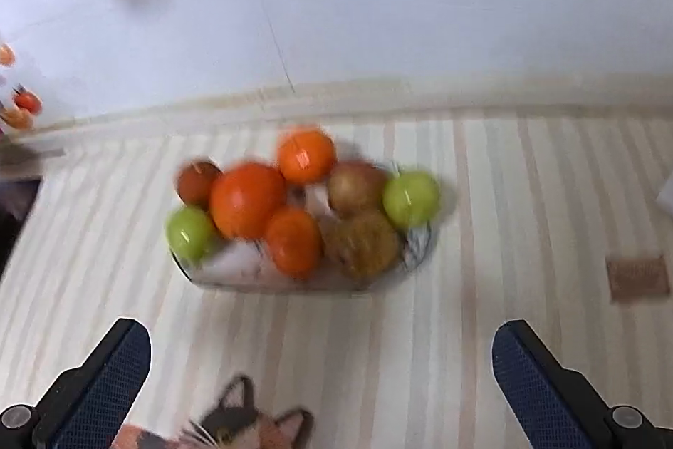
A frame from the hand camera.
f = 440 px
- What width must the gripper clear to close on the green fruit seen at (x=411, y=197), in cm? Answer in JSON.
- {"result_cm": 5.3}
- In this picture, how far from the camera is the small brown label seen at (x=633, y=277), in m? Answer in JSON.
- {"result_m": 0.359}
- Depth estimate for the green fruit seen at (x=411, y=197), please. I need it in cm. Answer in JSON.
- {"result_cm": 38.8}
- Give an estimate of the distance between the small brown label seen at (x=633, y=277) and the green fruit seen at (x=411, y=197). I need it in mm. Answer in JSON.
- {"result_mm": 250}
